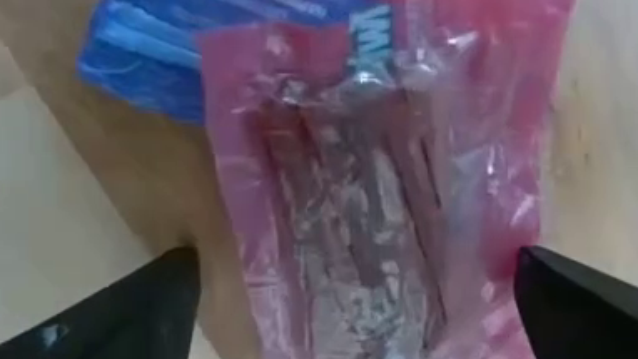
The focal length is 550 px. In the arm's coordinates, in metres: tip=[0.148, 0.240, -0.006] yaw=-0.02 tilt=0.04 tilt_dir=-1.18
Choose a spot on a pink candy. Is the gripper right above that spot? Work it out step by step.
Pink candy: at (384, 217)
Where the gripper would land: (373, 278)
Error right in the picture ≈ 0.002 m
Error up in the picture ≈ 0.016 m
Picture right, in the arm's axes = (cos(yaw), sin(yaw)) = (cos(-0.02), sin(-0.02)) = (1.000, -0.020)
Picture up, in the arm's axes = (-sin(yaw), cos(yaw)) = (0.020, 1.000)
Move = error right × picture right + error up × picture up = 0.002 × (1.000, -0.020) + 0.016 × (0.020, 1.000) = (0.002, 0.016) m
Target = tip + move = (0.148, 0.240) + (0.002, 0.016) = (0.150, 0.256) m
Length of the move = √(0.002² + 0.016²) = 0.016 m
Lined up (within 0.02 m)? 0.016 < 0.02, so yes
